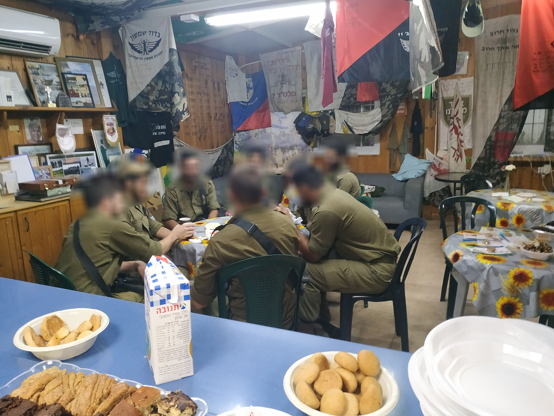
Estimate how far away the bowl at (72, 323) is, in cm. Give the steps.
Opposite edges: (15, 345), (109, 319)
Real size: about 21.6 cm
Apparent size = sqrt((109 - 15)^2 + (345 - 319)^2) = 98 px
Focal length: about 380 px
Distance = focal length * real size / apparent size = 380 * 21.6 / 98 = 83.8 cm
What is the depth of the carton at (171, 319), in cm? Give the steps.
Opposite edges: (163, 255), (168, 382)
Real size: about 26.0 cm
Apparent size = sqrt((168 - 163)^2 + (382 - 255)^2) = 127 px
Distance = focal length * real size / apparent size = 380 * 26.0 / 127 = 77.8 cm
